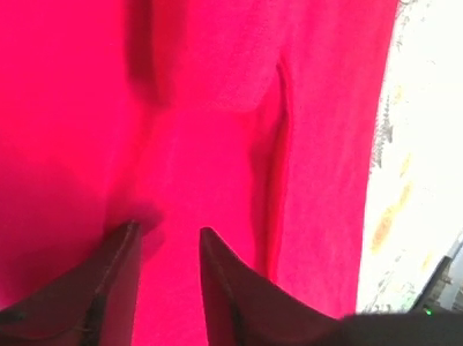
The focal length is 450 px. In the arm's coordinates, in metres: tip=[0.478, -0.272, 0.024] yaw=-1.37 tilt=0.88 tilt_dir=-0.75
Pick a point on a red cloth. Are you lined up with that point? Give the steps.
Red cloth: at (81, 66)
Going straight down, the gripper lands at: (159, 231)
Gap right in the image ≈ -0.026 m
Gap up in the image ≈ 0.057 m
Image right, in the arm's axes = (cos(yaw), sin(yaw)) = (cos(-1.37), sin(-1.37)) = (0.199, -0.980)
Image up, in the arm's axes = (-sin(yaw), cos(yaw)) = (0.980, 0.199)
Move = gap right × image right + gap up × image up = -0.026 × (0.199, -0.980) + 0.057 × (0.980, 0.199) = (0.051, 0.037) m
Target = tip + move = (0.478, -0.272) + (0.051, 0.037) = (0.529, -0.235) m
Distance to move = √(0.051² + 0.037²) = 0.063 m
Lined up (within 0.02 m)? 0.063 ≥ 0.02, so no
